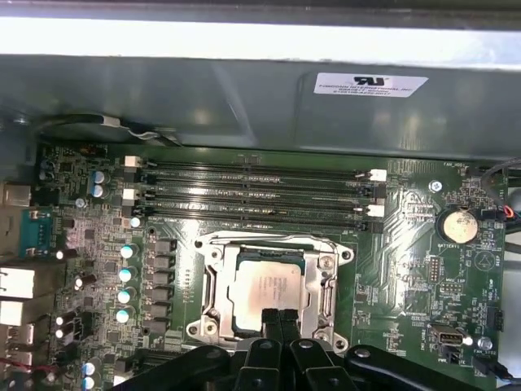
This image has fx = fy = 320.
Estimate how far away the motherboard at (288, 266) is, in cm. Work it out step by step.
Real span ≈ 27.9 cm
Endpoints: (66, 266), (501, 266)
Span in the image = 501 - 66 = 435 px
Depth = focal length × real span / span in the image = 320 × 27.9 / 435 = 20.5 cm
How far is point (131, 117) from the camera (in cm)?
16.5
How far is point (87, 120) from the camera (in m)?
0.160
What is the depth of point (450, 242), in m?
0.197
